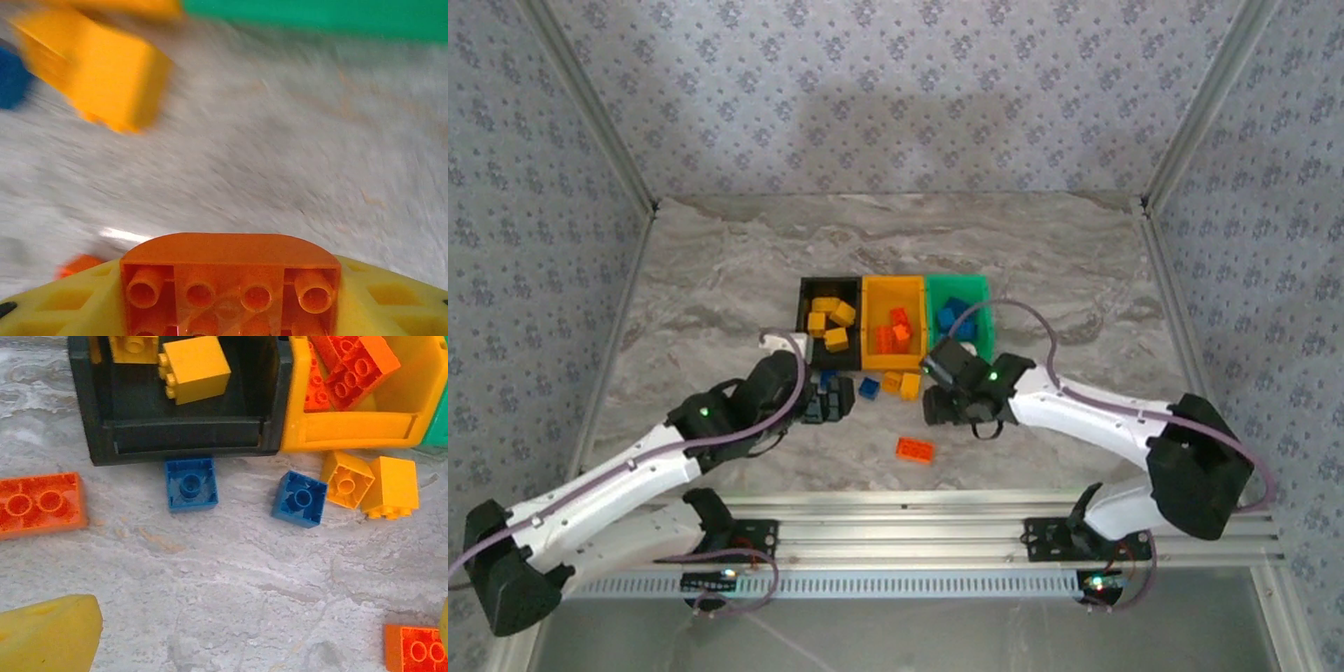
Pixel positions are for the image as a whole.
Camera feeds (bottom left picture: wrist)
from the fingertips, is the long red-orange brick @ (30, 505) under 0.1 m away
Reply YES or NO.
NO
